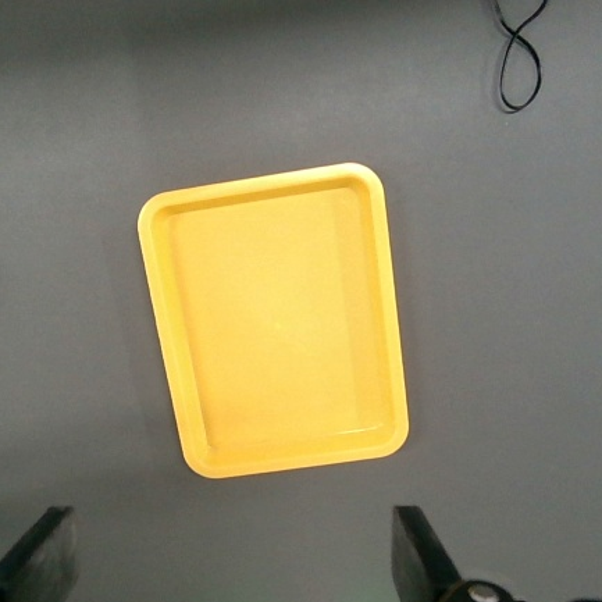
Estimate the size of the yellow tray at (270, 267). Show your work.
Actual size ≈ 33.4 cm
Edge pixels: (256, 178), (299, 466)
Apparent size = √((299 - 256)² + (466 - 178)²) = 291 px
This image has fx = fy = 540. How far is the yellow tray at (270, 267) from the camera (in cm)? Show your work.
Distance from the camera = focal length · actual size / apparent size = 540 · 33.4 / 291 = 62.0 cm
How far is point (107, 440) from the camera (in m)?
0.673
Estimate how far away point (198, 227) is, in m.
0.608
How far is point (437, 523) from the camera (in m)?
0.680
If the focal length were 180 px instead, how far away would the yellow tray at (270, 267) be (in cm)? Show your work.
Distance from the camera = focal length · actual size / apparent size = 180 · 33.4 / 291 = 20.7 cm
